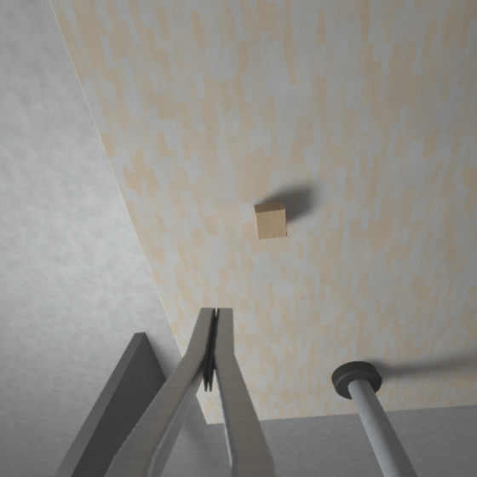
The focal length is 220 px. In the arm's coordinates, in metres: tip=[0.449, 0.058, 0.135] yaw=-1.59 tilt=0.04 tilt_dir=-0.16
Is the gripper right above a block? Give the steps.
Block: at (270, 221)
Spot straight below the gripper: (231, 214)
Error right in the picture ~ 0.049 m
Error up in the picture ~ 0.003 m
Picture right, in the arm's axes = (cos(yaw), sin(yaw)) = (cos(-1.59), sin(-1.59)) = (-0.019, -1.000)
Picture up, in the arm's axes = (-sin(yaw), cos(yaw)) = (1.000, -0.019)
Move = error right * picture right + error up * picture up = 0.049 * (-0.019, -1.000) + 0.003 * (1.000, -0.019) = (0.002, -0.049) m
Goal = tip + move = (0.449, 0.058) + (0.002, -0.049) = (0.451, 0.009) m
Length of the move = sqrt(0.002**2 + (-0.049)**2) = 0.049 m
Lined up (within 0.02 m)? 0.049 >= 0.02, so no
